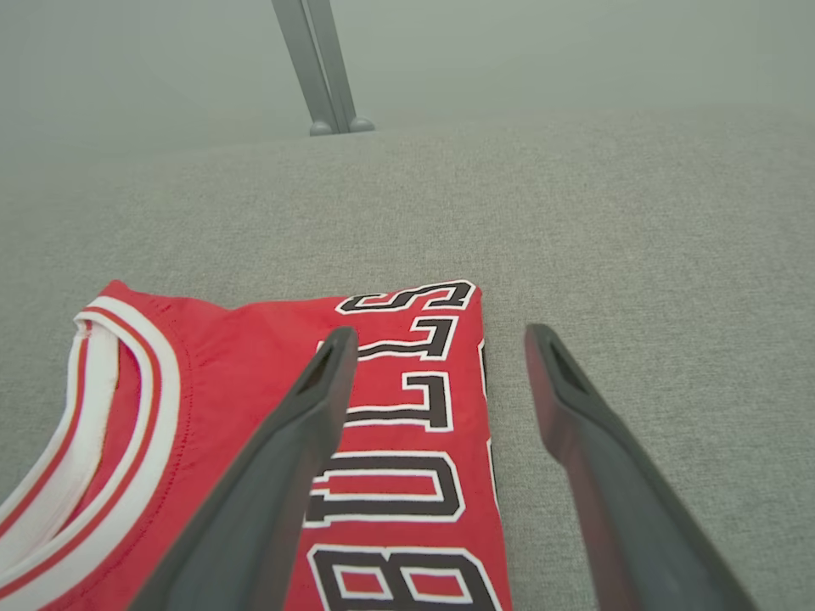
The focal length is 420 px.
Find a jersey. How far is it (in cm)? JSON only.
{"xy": [185, 366], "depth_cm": 19.8}
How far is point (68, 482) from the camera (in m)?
0.17
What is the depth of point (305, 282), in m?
0.27
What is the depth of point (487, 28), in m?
0.56
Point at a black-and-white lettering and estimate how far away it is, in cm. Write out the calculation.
Pixel: (393, 565)
Edge pixels: (314, 577), (488, 577)
Size in pixels = 488 - 314 = 174 px
Actual size ≈ 6.2 cm
Distance = focal length × actual size / size in pixels = 420 × 6.2 / 174 = 15.0 cm
